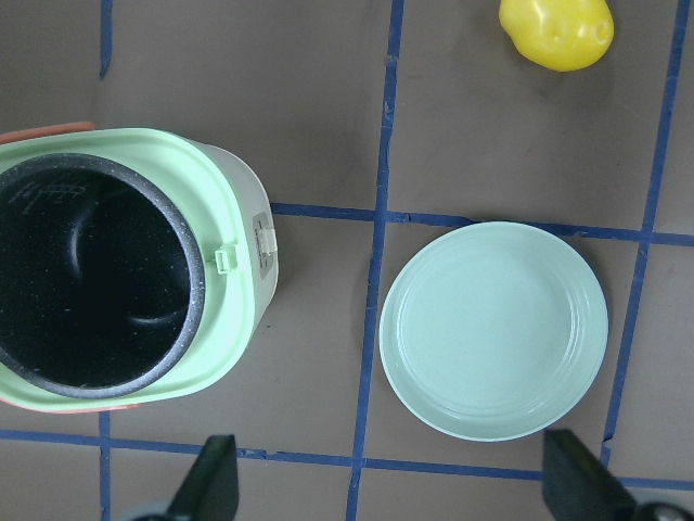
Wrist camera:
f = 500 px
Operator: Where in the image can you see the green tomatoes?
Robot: I can't find the green tomatoes in this picture.
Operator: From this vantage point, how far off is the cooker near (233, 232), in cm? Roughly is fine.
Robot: ~29 centimeters.
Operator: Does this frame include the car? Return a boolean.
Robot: False
